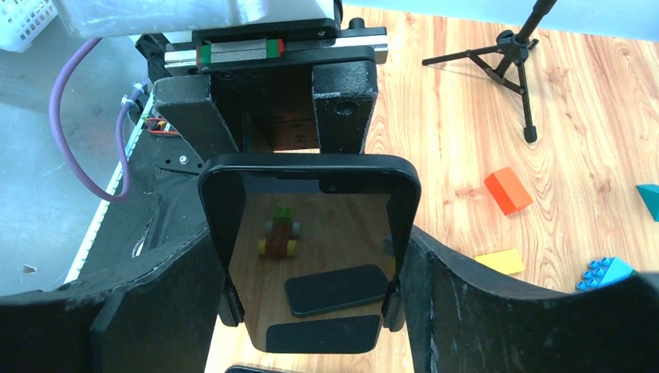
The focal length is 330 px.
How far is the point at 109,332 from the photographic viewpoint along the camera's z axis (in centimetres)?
6.7

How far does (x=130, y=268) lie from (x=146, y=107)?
423 mm

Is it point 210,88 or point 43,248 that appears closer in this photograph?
point 210,88

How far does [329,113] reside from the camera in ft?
0.373

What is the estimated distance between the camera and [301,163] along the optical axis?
0.100m

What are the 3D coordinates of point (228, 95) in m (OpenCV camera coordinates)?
(-0.035, -0.031, 0.118)

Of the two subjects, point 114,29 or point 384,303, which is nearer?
point 114,29

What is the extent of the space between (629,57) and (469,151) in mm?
344

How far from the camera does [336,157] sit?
10.1 cm

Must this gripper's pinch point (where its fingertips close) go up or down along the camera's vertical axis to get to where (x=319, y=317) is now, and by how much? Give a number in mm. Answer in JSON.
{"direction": "down", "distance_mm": 43}

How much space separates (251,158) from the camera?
100mm

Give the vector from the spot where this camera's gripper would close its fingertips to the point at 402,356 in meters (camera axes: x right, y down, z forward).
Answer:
(0.083, 0.154, 0.183)

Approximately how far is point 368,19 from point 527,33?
0.238 meters

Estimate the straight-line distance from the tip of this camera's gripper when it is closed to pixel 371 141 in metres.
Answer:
0.308

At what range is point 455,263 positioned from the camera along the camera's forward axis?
0.090 metres

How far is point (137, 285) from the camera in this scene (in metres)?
0.077

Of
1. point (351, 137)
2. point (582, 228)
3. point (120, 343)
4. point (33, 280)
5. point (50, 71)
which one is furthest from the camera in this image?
point (50, 71)

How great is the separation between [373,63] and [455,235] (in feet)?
1.069

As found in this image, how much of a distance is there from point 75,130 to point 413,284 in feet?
1.589

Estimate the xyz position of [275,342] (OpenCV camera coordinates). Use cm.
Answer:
(-2.5, 7.8, 16.5)

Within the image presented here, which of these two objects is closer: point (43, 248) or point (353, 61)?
point (353, 61)

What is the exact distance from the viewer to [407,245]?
0.119m

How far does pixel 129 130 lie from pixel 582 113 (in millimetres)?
626

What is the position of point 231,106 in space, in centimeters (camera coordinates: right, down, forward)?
(-3.4, -2.8, 12.0)

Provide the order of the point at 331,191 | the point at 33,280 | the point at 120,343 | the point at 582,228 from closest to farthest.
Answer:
the point at 120,343
the point at 331,191
the point at 33,280
the point at 582,228

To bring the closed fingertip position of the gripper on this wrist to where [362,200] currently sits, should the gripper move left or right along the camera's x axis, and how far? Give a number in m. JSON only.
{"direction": "right", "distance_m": 0.018}

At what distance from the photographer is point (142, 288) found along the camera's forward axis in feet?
0.258
